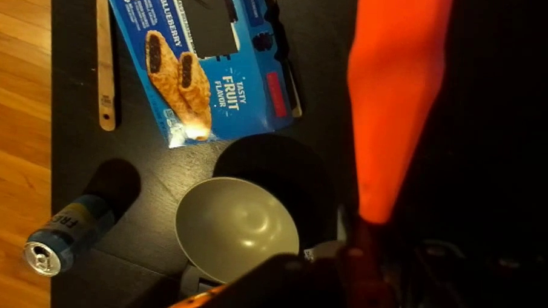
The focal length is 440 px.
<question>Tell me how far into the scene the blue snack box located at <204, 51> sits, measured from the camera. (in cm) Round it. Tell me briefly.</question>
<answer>Looks like 49 centimeters.</answer>
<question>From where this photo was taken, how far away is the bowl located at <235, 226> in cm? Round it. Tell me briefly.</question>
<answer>I'd estimate 61 centimeters.</answer>
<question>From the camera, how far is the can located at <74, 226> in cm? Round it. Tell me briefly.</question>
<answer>60 centimeters or so.</answer>
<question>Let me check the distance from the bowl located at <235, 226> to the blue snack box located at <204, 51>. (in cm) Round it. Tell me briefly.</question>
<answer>Around 24 centimeters.</answer>
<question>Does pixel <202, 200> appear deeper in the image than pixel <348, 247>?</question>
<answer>Yes.</answer>
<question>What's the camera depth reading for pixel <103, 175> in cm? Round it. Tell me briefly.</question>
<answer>Its depth is about 66 centimeters.</answer>
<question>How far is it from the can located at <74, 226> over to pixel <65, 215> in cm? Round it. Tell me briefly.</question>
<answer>It's about 2 centimeters.</answer>
